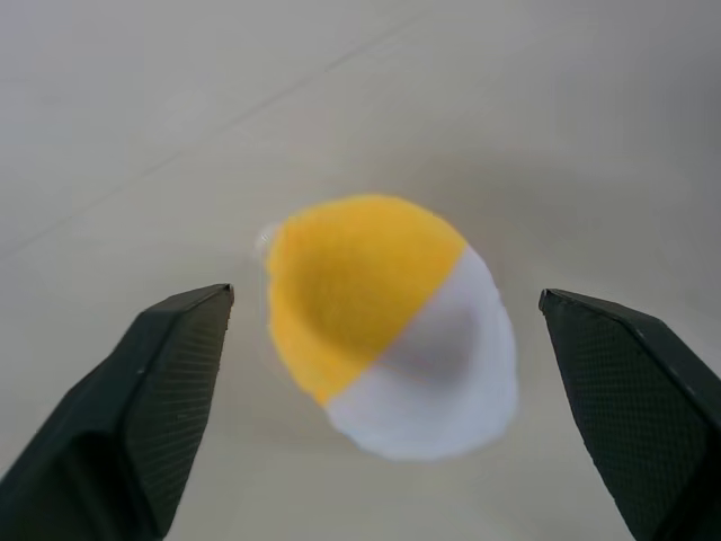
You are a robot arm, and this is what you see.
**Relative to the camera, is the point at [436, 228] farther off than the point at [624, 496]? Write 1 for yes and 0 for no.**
1

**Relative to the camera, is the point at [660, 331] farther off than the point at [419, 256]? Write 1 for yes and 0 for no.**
0

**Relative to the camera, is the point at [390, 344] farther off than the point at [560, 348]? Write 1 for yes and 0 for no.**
1

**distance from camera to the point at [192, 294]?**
9.5 cm

